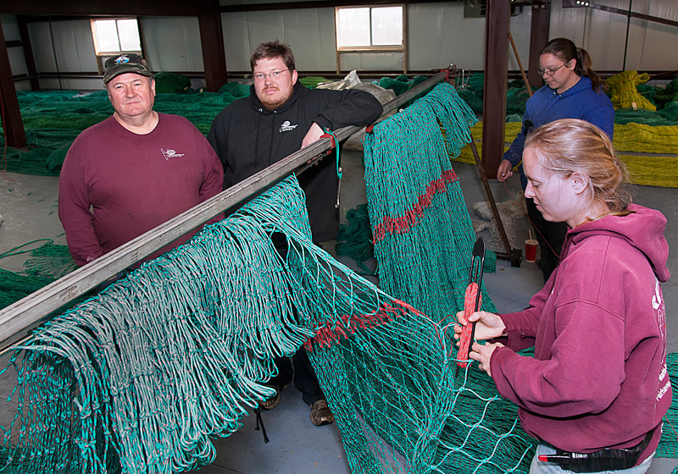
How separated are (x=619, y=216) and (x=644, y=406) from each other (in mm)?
372

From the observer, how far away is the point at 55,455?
105 cm

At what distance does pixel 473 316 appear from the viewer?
1290 mm

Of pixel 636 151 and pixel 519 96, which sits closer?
pixel 636 151

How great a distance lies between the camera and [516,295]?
3.28m

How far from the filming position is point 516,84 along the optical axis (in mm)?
9164

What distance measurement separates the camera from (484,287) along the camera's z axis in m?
3.22

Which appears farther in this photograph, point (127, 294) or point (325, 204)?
point (325, 204)

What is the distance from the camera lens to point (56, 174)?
6449 millimetres

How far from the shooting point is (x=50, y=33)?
1310 cm

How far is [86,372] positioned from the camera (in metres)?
0.91

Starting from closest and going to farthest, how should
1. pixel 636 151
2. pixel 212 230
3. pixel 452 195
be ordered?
pixel 212 230
pixel 452 195
pixel 636 151

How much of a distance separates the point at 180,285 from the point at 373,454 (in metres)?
1.02

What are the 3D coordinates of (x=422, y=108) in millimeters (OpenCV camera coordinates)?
(387, -596, 2541)

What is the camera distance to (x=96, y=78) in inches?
513

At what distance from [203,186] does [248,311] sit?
40.0 inches

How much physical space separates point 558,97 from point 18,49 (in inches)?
568

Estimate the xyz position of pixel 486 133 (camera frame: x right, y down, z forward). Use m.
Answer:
(1.45, -1.02, 5.36)

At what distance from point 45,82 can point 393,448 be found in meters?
14.6

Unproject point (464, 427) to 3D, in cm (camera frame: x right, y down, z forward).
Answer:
(50, 76, 218)

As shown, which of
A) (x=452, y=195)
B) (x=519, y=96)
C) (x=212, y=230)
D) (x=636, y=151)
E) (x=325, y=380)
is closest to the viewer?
(x=212, y=230)

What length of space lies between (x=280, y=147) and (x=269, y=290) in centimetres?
102

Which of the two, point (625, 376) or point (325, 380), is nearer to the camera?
point (625, 376)
